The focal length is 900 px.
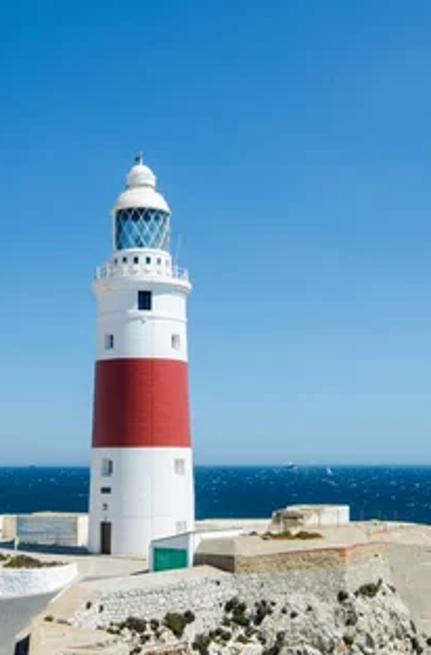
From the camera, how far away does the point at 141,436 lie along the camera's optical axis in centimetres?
3541

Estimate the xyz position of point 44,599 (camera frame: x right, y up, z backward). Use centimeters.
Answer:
(-544, -870, -2840)

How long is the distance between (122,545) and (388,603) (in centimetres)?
1095

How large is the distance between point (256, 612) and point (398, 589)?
7.70 metres

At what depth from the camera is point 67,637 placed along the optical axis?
850 inches

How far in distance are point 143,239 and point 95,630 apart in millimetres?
17836

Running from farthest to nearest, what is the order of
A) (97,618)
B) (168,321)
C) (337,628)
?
(168,321)
(337,628)
(97,618)

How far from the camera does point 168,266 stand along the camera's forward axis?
36.7 metres

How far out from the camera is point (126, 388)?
117 ft

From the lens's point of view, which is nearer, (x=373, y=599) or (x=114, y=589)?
(x=114, y=589)

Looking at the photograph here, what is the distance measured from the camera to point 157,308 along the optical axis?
3590 cm

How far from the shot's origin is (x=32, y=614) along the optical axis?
86.7ft

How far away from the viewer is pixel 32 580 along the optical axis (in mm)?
29557

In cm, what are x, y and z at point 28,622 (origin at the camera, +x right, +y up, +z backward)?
(-533, -841, -2531)

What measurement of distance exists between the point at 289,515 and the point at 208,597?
11522mm

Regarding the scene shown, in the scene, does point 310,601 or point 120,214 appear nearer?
point 310,601

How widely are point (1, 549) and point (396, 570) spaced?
17233 millimetres

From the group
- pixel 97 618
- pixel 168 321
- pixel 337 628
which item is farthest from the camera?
pixel 168 321

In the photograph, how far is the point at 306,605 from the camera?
2899cm

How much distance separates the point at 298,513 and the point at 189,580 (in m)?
12.4

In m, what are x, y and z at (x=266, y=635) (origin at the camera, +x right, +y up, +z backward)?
(1.62, -9.78, -27.80)

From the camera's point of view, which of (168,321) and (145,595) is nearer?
(145,595)

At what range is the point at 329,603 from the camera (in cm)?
2959
